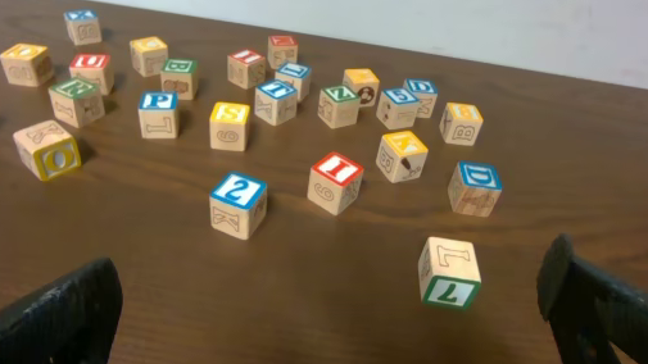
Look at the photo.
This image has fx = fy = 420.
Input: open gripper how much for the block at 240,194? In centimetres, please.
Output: about 4cm
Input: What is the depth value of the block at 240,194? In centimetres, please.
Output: about 28cm
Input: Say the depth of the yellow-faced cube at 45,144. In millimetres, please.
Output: about 294mm
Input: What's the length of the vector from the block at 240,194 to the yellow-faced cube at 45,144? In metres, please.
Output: about 0.15m
